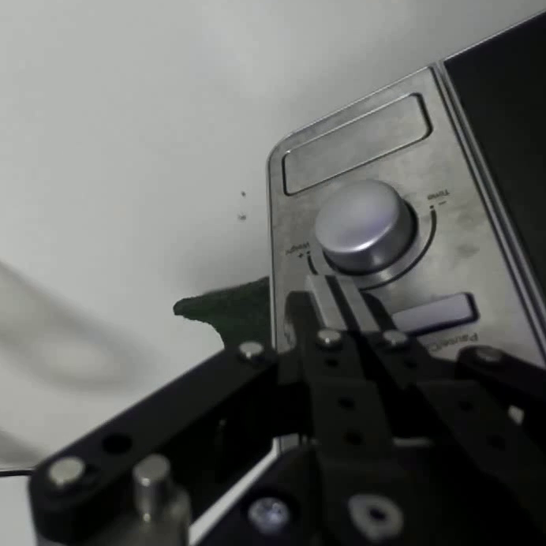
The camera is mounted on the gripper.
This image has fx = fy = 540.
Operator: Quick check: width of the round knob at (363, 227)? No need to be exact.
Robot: ~3 centimeters
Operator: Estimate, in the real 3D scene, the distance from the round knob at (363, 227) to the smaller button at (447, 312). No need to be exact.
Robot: ~4 centimeters
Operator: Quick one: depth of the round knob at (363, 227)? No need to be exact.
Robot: ~18 centimeters
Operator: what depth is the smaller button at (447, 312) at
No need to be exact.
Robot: ~16 centimeters
